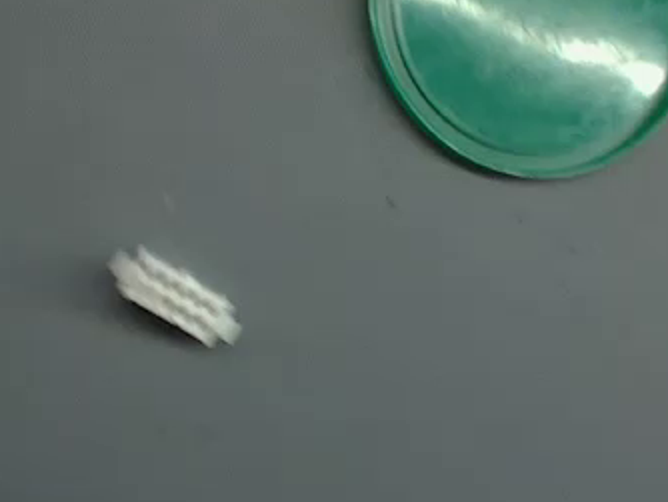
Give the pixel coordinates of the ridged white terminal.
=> [175, 299]
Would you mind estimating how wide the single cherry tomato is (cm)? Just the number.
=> no single cherry tomato in view
